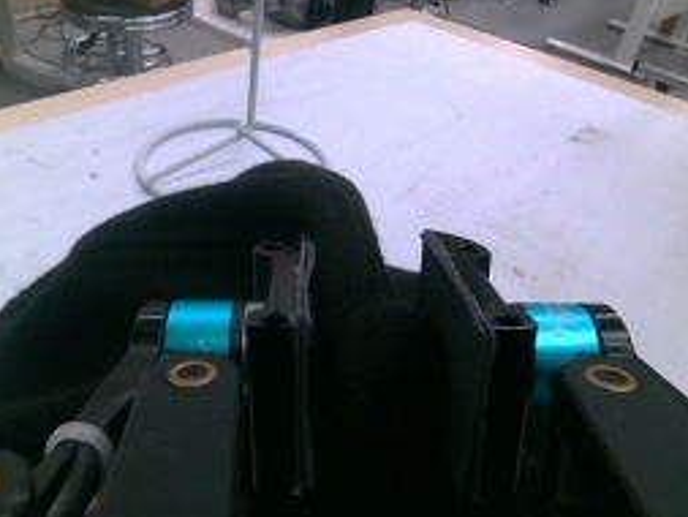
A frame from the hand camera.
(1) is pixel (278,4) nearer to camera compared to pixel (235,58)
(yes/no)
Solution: no
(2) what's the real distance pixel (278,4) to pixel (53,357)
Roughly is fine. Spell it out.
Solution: one hundred two inches
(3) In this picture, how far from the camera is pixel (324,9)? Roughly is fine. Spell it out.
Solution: ninety-eight inches
